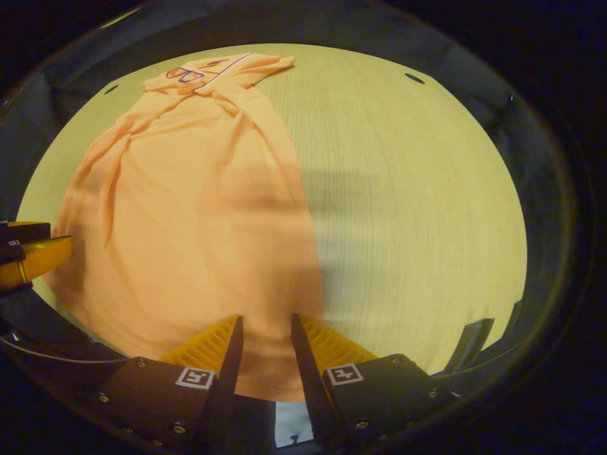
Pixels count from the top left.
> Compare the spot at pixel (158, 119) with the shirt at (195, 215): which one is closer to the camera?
the shirt at (195, 215)
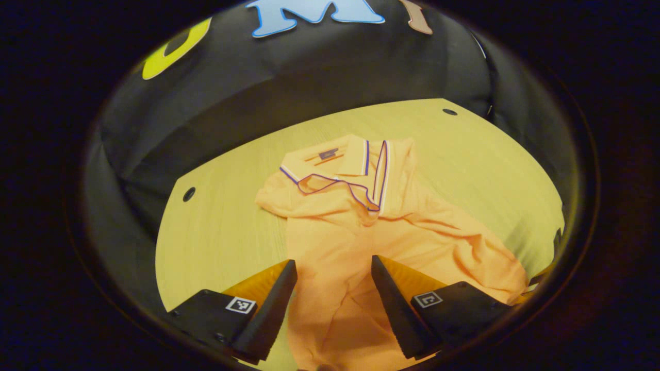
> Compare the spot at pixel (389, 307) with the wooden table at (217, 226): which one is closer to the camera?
the spot at pixel (389, 307)
